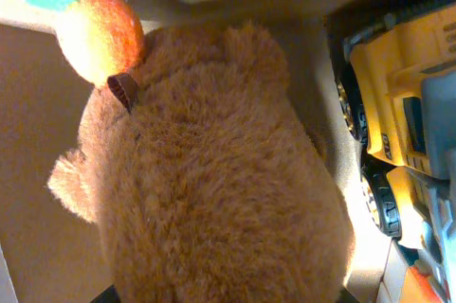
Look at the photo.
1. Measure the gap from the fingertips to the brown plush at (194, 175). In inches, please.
1.6 inches
